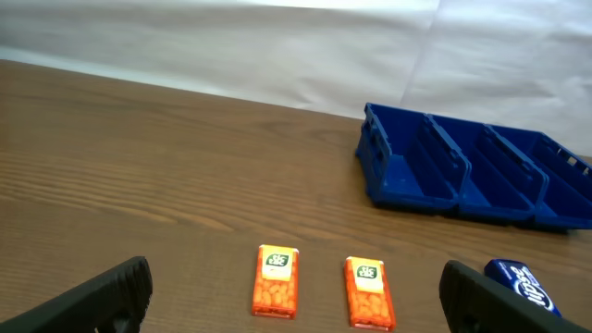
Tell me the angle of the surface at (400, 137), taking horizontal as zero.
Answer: 87°
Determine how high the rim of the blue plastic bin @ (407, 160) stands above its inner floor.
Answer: 8 centimetres
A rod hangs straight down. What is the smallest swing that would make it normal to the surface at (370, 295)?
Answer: 3°
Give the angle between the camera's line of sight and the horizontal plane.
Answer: 34°
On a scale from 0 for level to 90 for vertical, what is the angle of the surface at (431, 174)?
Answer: 88°
